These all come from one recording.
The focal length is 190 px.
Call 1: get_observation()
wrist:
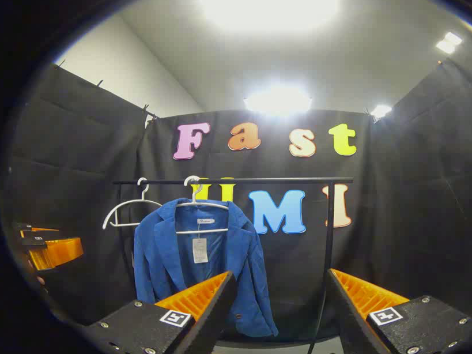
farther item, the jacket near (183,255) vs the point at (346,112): point at (346,112)
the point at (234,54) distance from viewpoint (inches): 75.1
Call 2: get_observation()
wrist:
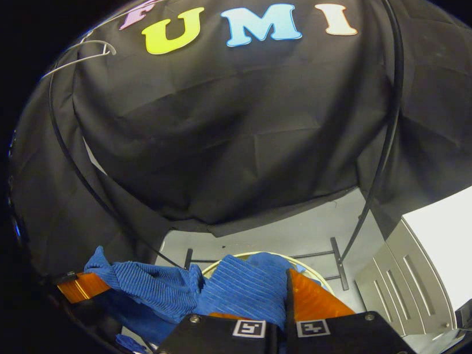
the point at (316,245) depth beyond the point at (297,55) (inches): 9.6
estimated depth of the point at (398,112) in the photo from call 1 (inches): 27.2
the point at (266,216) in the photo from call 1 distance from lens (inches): 40.6
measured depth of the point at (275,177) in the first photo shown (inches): 43.3
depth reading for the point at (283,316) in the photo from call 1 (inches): 30.9
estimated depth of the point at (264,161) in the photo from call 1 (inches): 45.0
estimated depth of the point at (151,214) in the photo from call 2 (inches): 41.0
